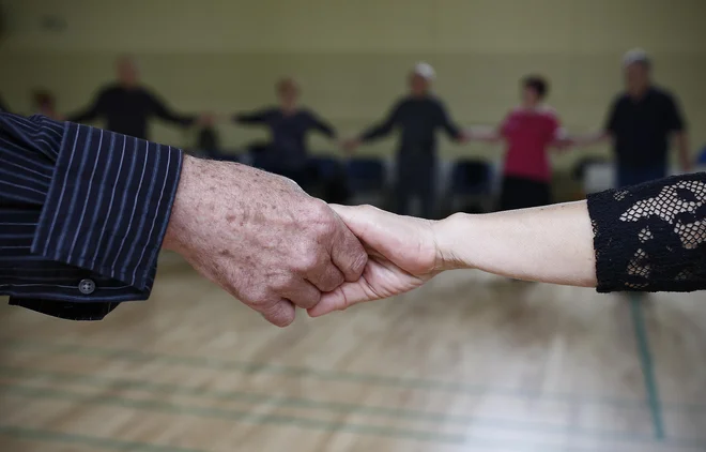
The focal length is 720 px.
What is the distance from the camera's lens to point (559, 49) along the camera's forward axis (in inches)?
379

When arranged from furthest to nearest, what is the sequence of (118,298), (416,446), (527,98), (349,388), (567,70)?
1. (567,70)
2. (527,98)
3. (349,388)
4. (416,446)
5. (118,298)

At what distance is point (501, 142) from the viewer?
383 inches

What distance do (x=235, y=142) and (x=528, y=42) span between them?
4.29m

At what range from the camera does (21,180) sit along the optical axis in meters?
1.12

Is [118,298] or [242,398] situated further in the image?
[242,398]

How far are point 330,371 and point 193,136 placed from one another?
7.40 meters

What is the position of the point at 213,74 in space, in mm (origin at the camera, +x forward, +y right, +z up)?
(10414, -2013, 2182)

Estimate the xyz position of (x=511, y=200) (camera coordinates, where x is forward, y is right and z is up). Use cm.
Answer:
(623, 137, 22)

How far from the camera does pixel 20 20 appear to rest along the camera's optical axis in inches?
426

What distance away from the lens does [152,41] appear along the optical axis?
10.6m

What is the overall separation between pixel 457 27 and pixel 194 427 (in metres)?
8.06

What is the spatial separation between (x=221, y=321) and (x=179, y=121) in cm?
296

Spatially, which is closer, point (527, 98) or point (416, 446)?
point (416, 446)

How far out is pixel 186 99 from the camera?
10484 mm

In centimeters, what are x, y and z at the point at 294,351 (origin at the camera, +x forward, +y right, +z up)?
(391, -32, -68)

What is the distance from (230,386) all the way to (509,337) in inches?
70.7

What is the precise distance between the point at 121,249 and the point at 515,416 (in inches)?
90.1

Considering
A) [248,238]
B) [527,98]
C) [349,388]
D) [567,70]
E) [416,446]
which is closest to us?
[248,238]

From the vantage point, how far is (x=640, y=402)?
323 cm

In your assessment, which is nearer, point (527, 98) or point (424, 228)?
point (424, 228)

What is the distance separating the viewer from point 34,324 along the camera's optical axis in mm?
4348

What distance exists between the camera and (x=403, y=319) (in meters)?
4.75
